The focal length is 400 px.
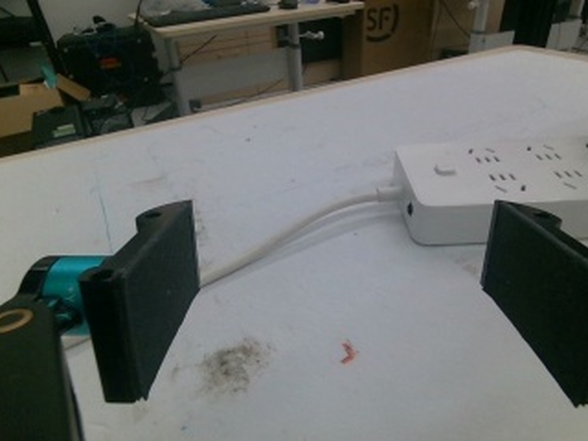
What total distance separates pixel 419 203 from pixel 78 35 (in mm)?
2773

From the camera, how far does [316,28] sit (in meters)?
2.469

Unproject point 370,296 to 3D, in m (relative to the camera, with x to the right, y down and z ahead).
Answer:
(0.042, 0.041, 0.216)

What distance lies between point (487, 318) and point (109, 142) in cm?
39.7

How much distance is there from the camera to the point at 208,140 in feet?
1.354

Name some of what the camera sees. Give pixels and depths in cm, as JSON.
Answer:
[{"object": "power strip", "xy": [548, 179], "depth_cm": 24.5}, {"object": "small red scrap", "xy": [348, 351], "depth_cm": 18.8}]

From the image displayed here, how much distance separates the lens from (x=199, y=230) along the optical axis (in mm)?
280

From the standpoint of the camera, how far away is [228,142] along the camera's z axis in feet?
1.322

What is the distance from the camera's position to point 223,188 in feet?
1.070

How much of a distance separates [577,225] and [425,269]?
0.320 feet

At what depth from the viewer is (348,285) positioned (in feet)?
0.735

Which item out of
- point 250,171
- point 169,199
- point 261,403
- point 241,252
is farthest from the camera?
point 250,171

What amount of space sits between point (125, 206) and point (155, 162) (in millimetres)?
77

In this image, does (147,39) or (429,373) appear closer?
(429,373)

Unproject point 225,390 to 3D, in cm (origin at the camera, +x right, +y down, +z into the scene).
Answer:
(-3.0, 7.5, 17.7)

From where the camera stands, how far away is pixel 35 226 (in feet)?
0.987

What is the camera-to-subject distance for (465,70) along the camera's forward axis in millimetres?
554

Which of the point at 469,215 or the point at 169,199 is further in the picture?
the point at 169,199
